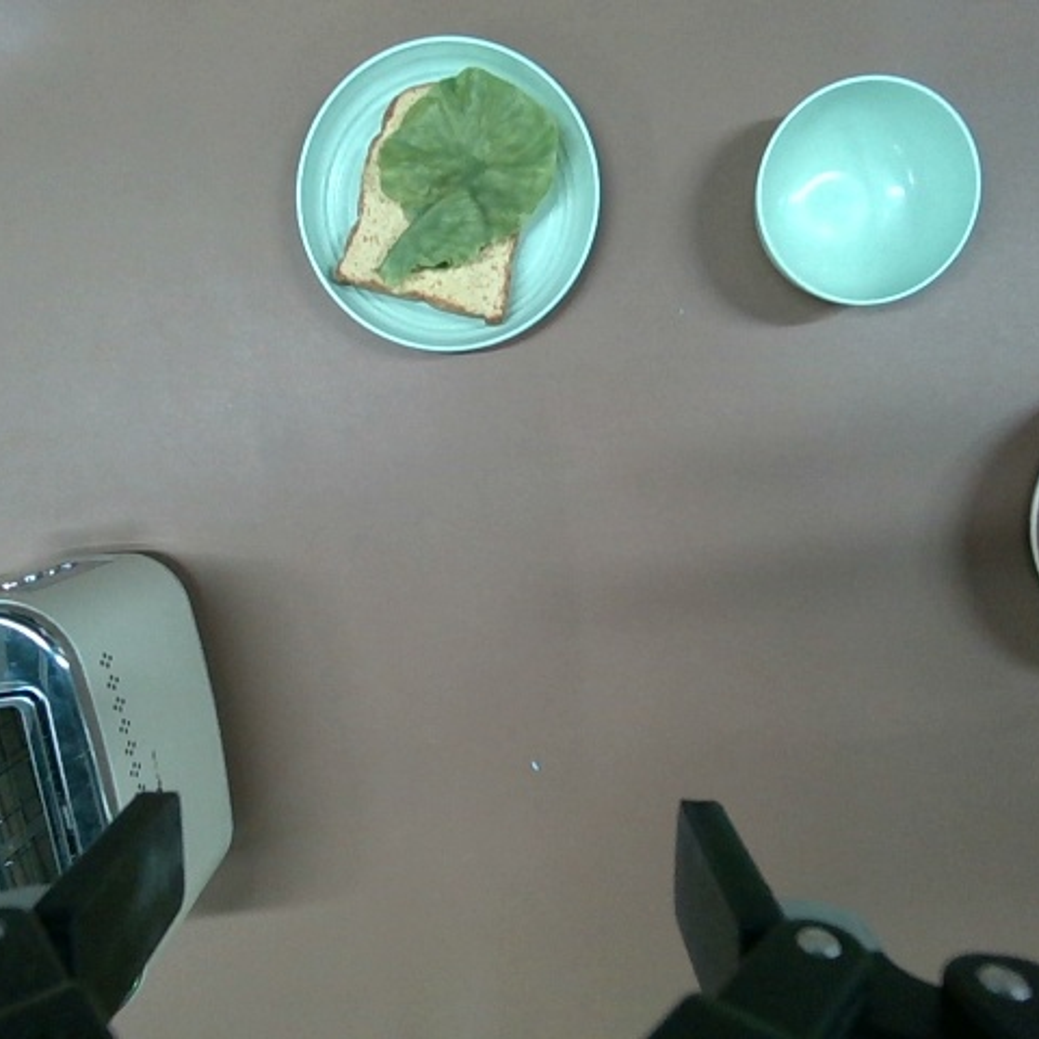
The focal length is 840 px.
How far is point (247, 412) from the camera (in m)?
0.591
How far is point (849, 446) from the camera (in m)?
0.579
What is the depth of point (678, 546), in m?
0.593
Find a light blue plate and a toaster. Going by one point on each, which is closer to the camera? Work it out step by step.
Light blue plate: at (555, 243), depth: about 55.9 cm
Toaster: at (55, 682), depth: about 44.2 cm
Comparison: 44.2 < 55.9
Closer to the camera: toaster
